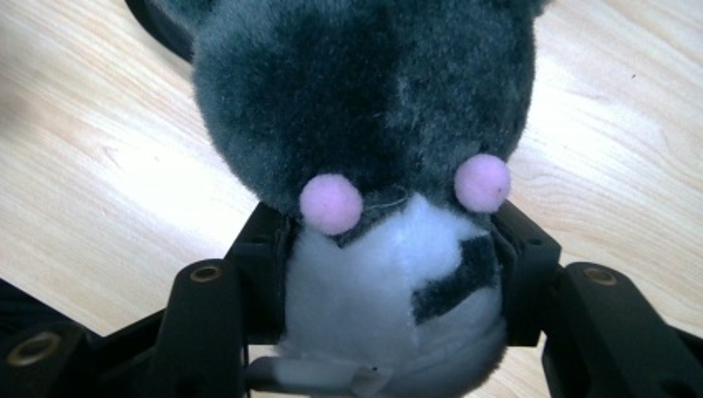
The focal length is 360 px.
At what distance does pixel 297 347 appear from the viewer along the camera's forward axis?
0.256 feet

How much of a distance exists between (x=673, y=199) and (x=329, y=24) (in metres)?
0.322

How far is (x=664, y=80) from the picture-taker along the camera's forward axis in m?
0.260

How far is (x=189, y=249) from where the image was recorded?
289 millimetres

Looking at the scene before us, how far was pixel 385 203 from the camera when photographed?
7.2 cm

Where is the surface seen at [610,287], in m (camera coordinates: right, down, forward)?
(0.048, 0.017, 0.066)

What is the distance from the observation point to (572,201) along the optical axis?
271 mm

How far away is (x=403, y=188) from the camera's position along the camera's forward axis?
2.83 inches

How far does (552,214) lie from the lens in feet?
0.894

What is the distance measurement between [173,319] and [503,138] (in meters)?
0.070

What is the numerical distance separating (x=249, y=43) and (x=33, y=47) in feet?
1.068

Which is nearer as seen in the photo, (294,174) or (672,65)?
(294,174)

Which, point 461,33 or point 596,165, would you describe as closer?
point 461,33

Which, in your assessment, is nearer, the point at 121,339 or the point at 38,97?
the point at 121,339

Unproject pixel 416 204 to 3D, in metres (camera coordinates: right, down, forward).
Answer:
(0.013, 0.001, 0.073)

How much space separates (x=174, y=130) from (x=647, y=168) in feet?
1.180

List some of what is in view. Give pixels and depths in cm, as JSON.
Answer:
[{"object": "grey-and-white plush toy", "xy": [373, 125], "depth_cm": 6.7}]

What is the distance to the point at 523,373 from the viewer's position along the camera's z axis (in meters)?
0.284
